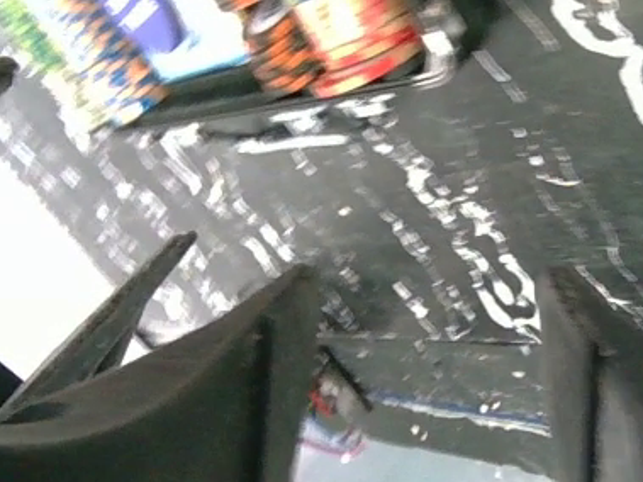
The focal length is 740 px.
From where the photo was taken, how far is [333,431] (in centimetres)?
68.4

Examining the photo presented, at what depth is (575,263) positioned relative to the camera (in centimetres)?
30.4

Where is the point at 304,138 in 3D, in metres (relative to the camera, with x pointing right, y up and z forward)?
(-0.007, 0.052, 0.377)

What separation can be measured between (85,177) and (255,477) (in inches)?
22.82

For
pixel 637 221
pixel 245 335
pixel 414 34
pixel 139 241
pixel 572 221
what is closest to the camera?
pixel 245 335

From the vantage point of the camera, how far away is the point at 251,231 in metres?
0.506

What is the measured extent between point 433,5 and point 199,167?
0.291 metres

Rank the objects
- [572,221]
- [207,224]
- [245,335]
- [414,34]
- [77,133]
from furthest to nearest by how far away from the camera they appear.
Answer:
[77,133] > [207,224] > [572,221] > [414,34] > [245,335]

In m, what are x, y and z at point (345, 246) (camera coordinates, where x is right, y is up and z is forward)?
(0.015, -0.003, 0.434)

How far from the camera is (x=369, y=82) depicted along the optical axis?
0.240 meters

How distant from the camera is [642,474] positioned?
0.062 meters

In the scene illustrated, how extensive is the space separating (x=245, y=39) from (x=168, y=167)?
0.854 feet

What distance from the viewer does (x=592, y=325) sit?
0.100m

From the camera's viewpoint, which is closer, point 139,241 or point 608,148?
point 608,148

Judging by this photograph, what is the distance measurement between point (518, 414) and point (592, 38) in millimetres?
277

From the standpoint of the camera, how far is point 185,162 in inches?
19.55

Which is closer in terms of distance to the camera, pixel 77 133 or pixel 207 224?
pixel 207 224

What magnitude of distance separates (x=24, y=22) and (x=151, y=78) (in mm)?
74

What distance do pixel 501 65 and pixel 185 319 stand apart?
0.548 m

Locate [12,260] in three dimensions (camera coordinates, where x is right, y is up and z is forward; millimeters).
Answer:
(-317, -18, 848)

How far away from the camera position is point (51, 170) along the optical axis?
703mm

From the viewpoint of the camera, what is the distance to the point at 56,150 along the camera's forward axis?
2.147ft
